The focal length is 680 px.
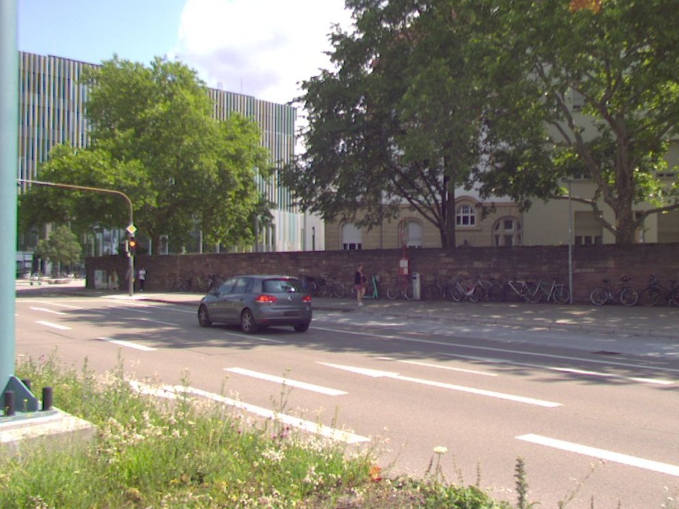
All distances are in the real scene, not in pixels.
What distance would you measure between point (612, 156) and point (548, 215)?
216 inches

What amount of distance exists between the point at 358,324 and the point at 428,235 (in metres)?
28.5

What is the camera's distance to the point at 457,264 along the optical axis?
28.5 m

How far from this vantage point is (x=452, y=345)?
1571cm

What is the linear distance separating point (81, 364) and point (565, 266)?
19.0 metres

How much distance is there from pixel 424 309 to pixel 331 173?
7790 mm

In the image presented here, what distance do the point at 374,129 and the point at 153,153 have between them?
905 inches

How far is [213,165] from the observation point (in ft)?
144

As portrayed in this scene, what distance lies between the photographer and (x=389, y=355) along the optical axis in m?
13.5

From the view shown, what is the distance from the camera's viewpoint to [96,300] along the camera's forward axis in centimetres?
4166

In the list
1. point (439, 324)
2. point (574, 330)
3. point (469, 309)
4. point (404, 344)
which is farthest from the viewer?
point (469, 309)

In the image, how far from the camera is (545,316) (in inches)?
834

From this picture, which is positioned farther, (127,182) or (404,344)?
(127,182)

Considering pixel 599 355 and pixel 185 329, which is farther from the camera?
pixel 185 329

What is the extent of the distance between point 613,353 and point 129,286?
36.0m

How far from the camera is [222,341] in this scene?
52.0 ft

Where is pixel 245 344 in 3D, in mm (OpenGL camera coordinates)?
(-2079, -1947, -15360)

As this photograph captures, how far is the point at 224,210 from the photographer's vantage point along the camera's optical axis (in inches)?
2017

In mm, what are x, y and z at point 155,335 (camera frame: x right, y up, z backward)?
(-4610, -1975, -17505)

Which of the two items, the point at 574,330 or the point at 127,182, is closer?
the point at 574,330

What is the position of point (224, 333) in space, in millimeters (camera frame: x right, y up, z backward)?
(-3025, -2045, -18367)

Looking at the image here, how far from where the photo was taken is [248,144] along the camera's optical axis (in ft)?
156

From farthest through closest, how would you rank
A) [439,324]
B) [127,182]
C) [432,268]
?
[127,182], [432,268], [439,324]
